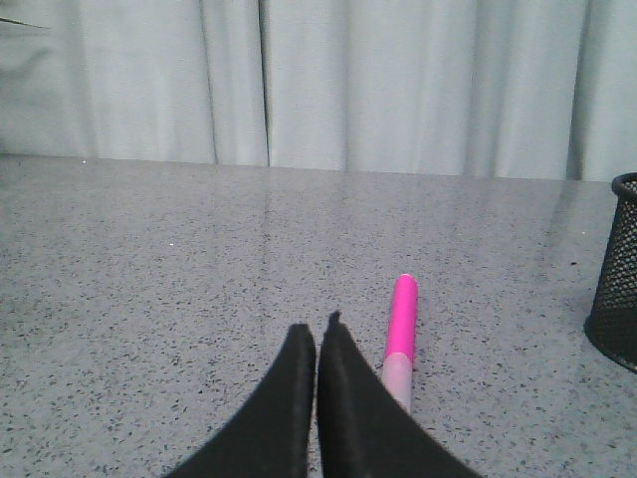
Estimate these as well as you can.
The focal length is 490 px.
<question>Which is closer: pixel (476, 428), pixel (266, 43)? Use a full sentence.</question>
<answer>Of the two, pixel (476, 428) and pixel (266, 43), the one nearest the camera is pixel (476, 428).</answer>
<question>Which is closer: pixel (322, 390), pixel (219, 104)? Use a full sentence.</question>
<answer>Of the two, pixel (322, 390) and pixel (219, 104), the one nearest the camera is pixel (322, 390).</answer>
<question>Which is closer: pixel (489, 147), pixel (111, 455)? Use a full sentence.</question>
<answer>Of the two, pixel (489, 147) and pixel (111, 455), the one nearest the camera is pixel (111, 455).</answer>
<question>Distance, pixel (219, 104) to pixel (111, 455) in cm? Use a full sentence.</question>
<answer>The segment joining pixel (219, 104) and pixel (111, 455) has a length of 51.3 cm.</answer>
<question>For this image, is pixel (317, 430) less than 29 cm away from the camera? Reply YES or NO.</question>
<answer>YES</answer>
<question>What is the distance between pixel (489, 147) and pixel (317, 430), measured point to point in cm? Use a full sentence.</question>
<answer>The Euclidean distance from pixel (489, 147) to pixel (317, 430) measures 53.3 cm.</answer>
